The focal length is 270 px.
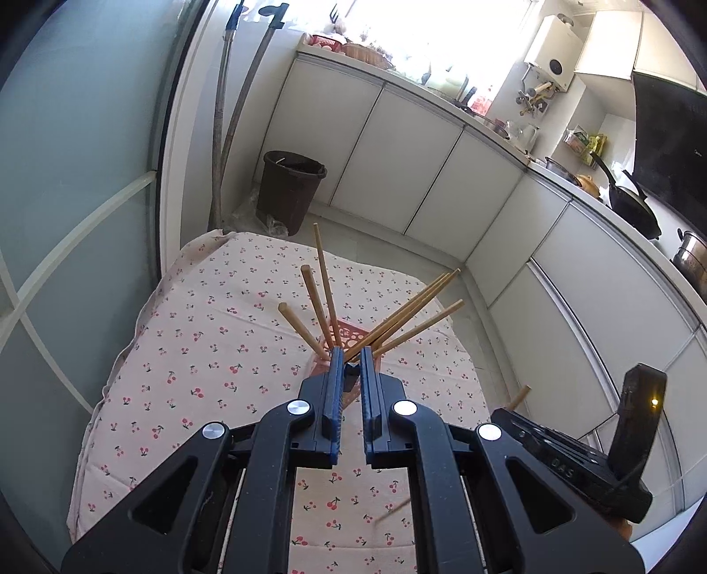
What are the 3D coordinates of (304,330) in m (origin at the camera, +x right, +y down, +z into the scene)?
(-0.043, 0.037, 0.233)

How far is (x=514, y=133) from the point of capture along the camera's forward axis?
1.277 meters

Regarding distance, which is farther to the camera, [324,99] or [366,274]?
[324,99]

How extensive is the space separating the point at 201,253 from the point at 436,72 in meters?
1.605

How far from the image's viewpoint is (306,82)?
90.5cm

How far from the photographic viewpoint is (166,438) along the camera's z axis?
0.732ft

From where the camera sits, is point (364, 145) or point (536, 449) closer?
point (536, 449)

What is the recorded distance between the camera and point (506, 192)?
1185mm

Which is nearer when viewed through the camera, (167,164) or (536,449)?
(536,449)

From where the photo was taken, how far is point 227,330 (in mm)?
376

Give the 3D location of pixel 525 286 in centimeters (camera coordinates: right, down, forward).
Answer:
(71.4, -0.6, 97.2)

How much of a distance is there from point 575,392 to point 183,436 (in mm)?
979

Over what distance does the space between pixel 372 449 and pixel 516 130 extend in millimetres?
1922

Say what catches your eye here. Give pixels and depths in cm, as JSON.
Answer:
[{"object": "black chopstick", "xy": [351, 375], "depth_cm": 12.8}, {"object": "holder", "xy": [351, 331], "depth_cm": 35.3}]

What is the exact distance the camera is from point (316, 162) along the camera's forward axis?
107.8cm

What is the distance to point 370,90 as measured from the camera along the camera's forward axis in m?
0.927

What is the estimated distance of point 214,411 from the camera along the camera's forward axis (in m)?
0.281

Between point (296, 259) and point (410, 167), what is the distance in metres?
0.854
